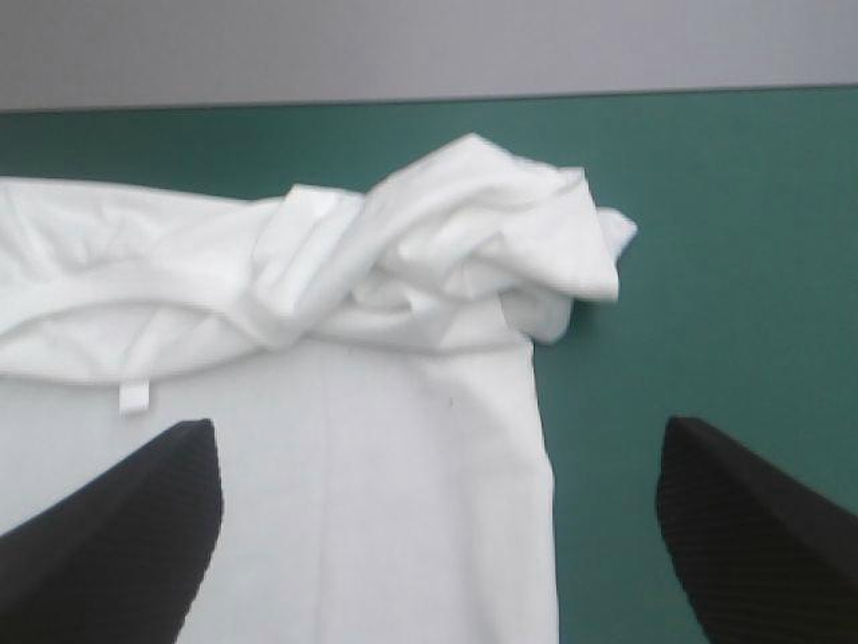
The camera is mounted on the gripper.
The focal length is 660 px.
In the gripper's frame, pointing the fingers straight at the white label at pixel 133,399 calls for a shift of 6.4 inches to the left and 4.3 inches down.
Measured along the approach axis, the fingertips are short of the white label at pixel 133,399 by 8.4 inches.
